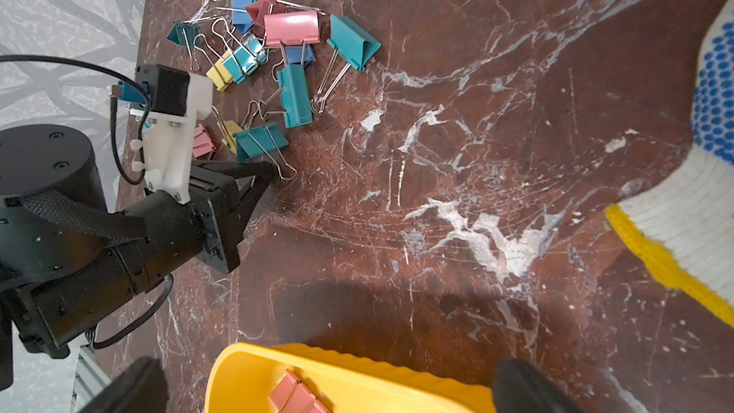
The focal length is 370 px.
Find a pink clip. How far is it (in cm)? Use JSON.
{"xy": [291, 30], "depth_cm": 33.7}
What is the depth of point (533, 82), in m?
0.219
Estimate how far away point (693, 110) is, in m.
0.168
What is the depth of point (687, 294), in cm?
16.4
